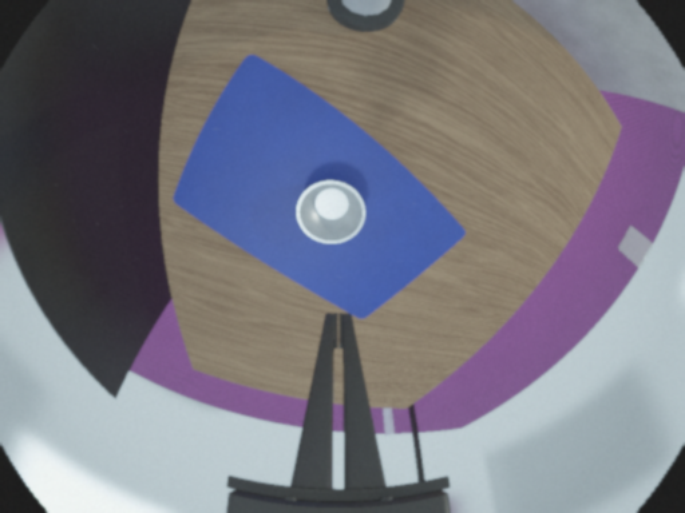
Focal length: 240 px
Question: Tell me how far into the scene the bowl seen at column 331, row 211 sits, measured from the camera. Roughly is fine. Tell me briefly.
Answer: Close to 332 millimeters.

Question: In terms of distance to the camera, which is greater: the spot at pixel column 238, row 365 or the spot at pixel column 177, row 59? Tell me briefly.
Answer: The spot at pixel column 238, row 365.

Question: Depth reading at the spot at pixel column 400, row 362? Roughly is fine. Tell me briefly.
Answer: It's about 566 millimeters away.

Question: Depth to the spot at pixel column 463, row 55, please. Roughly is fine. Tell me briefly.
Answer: Somewhere near 207 millimeters.

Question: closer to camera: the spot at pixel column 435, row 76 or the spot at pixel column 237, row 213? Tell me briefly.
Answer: The spot at pixel column 435, row 76, it seems.

